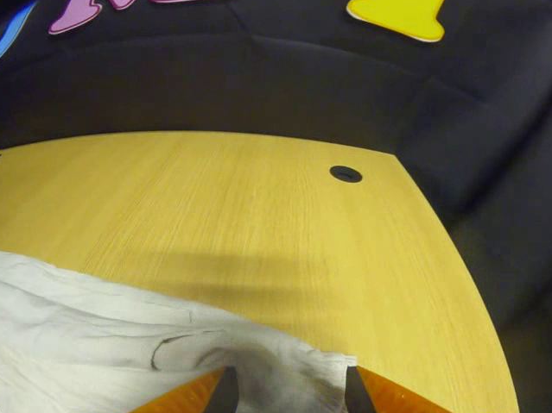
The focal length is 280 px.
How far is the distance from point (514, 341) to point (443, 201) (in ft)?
1.363

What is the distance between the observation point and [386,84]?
45.0 cm

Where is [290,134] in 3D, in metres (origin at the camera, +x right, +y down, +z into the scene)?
(0.028, -0.171, 0.561)

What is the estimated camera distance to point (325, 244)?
0.297 m

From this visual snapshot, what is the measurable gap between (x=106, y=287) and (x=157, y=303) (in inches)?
2.31

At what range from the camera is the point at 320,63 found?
42.5 centimetres

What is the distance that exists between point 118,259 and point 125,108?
0.400 metres

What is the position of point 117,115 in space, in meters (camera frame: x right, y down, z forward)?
(-0.327, -0.232, 0.481)

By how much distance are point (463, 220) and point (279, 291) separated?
53.8 centimetres

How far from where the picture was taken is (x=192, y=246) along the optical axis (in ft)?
0.899

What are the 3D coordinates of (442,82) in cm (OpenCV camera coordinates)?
(30.9, -29.5, 41.7)

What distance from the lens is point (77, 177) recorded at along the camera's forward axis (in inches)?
15.37

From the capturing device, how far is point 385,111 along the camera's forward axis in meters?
0.500

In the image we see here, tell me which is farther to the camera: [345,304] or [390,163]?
[390,163]

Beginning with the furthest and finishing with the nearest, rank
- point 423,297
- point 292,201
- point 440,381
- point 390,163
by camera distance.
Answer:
point 390,163 > point 292,201 > point 423,297 > point 440,381

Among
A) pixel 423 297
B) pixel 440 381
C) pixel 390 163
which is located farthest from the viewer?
pixel 390 163

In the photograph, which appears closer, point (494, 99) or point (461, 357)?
point (461, 357)

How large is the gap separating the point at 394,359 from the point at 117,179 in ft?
1.469

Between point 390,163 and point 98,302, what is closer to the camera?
point 98,302

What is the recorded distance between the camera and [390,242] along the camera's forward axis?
313mm

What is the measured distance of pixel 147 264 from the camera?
246 millimetres

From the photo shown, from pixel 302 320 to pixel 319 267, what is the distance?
71 mm

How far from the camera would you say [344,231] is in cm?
32.1
